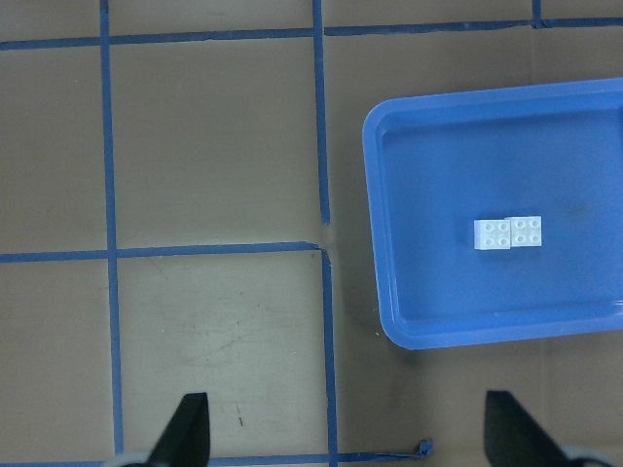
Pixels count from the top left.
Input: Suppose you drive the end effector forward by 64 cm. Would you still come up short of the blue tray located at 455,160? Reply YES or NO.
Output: NO.
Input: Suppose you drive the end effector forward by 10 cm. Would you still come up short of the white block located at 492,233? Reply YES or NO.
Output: YES.
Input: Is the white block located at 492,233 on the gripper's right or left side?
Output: Right.
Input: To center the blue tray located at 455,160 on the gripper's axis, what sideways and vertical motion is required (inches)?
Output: Shift 6 in to the right and 4 in up.
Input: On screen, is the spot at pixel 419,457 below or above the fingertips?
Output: The spot at pixel 419,457 appears below the fingertips in the photo.
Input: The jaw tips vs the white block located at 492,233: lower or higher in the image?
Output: In the image, the jaw tips appear lower than the white block located at 492,233.
